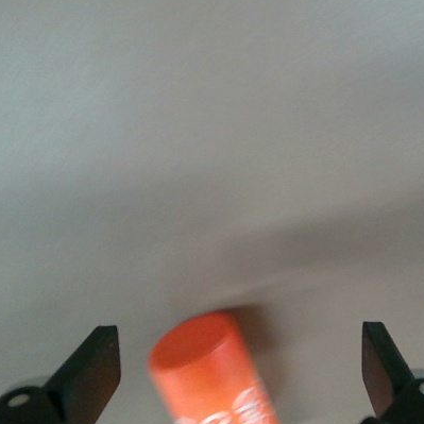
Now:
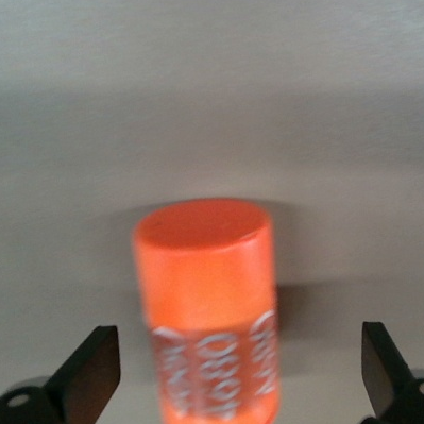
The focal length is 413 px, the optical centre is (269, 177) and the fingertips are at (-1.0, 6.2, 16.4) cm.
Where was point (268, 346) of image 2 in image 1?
[254, 412]
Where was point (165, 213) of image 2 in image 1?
[166, 340]
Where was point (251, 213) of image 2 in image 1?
[218, 325]
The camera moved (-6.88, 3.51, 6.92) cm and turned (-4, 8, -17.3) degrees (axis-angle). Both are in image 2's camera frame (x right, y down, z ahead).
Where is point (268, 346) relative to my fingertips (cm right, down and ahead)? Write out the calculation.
Same point in image 1: (254, 412)
Lens distortion: small
Corrected for the turn = (254, 412) rotated by (4, -8, 17.3) degrees = (133, 358)
Shift in x = 133 − 268 = -135 px
Pixels from centre = 133 − 269 = -136 px
Depth = (focal length × move right − pixels from centre × move ahead) / shift = (413 × (-6.88) − (-136) × 6.92) / (-135) = (-2841.44 − (-941.12)) / (-135) = -1900.32 / (-135) = 14.1 cm
Right of the camera = (x − centre x) × depth / focal length = (268 − 269) × 14.1 / 413 = 0.0 cm
Down from the camera = (y − centre y) × depth / focal length = (346 − 177) × 14.1 / 413 = 5.8 cm
From the fingertips = (right, down, depth) − fingertips = (0.0, 5.8, 14.1) − (-1.0, 6.2, 16.4) = (1.0, -0.4, -2.3) cm
Between the fingers? yes
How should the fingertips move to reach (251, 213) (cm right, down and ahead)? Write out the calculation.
Same point in image 1: (218, 325)
Lens distortion: small
Corrected for the turn = (218, 325) rotated by (4, -8, 17.3) degrees = (122, 267)
Shift in x = 122 − 251 = -129 px
Pixels from centre = 122 − 269 = -147 px
Depth = (focal length × move right − pixels from centre × move ahead) / shift = (413 × (-6.88) − (-147) × 6.92) / (-129) = (-2841.44 − (-1017.24)) / (-129) = -1824.2 / (-129) = 14.1 cm
Right of the camera = (x − centre x) × depth / focal length = (251 − 269) × 14.1 / 413 = -0.6 cm
Down from the camera = (y − centre y) × depth / focal length = (213 − 177) × 14.1 / 413 = 1.2 cm
From the fingertips = (right, down, depth) − fingertips = (-0.6, 1.2, 14.1) − (-1.0, 6.2, 16.4) = (0.4, -5.0, -2.3) cm
Between the fingers? no
